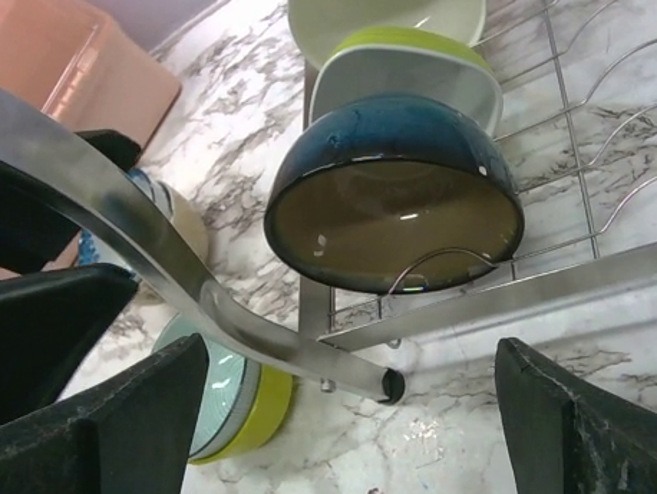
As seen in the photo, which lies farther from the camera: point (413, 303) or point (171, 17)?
Comparing point (413, 303) with point (171, 17), the object at greater depth is point (171, 17).

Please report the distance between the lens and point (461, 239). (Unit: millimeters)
From where the picture was taken, point (461, 239) is about 296 mm away.

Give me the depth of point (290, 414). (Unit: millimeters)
Point (290, 414) appears at a camera distance of 404 mm.

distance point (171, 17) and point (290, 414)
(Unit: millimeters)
Straight-line distance, point (171, 17) to point (290, 414): 603 mm.

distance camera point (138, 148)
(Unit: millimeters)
In this image, the depth of point (138, 148) is roughly 201 mm.

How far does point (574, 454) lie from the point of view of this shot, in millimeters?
The distance between the camera and point (574, 454) comes out to 88 mm.

